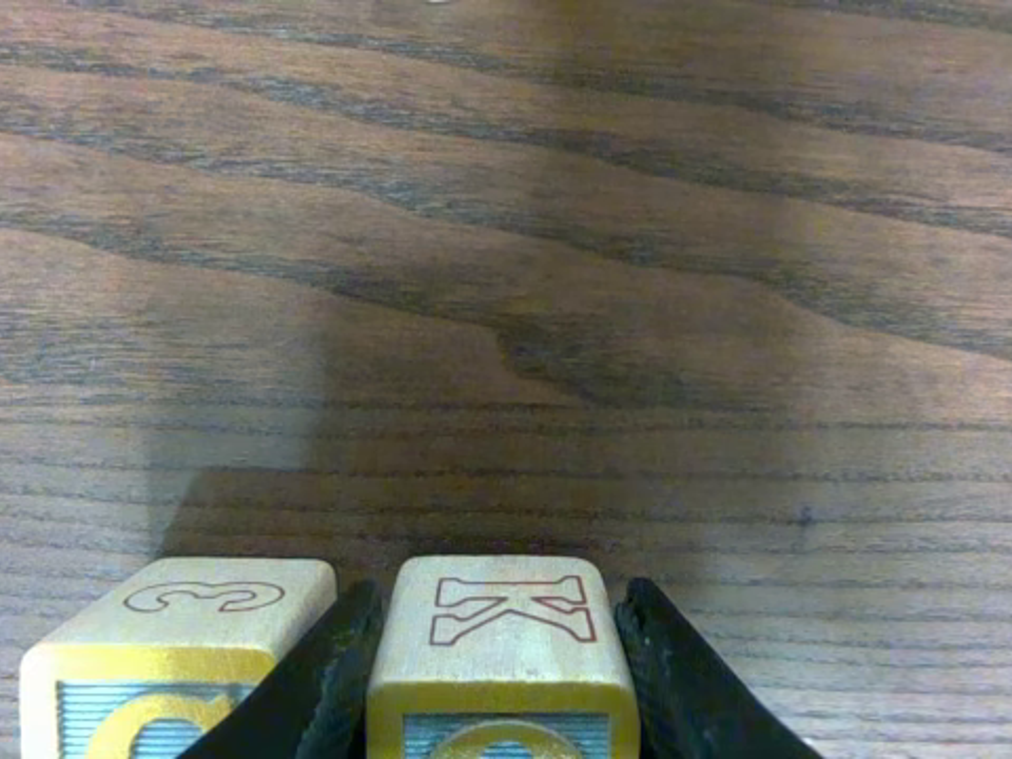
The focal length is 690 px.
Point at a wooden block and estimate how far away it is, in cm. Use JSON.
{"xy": [500, 673], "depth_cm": 7.1}
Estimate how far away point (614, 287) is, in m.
0.10
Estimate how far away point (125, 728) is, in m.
0.08
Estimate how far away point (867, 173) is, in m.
0.10
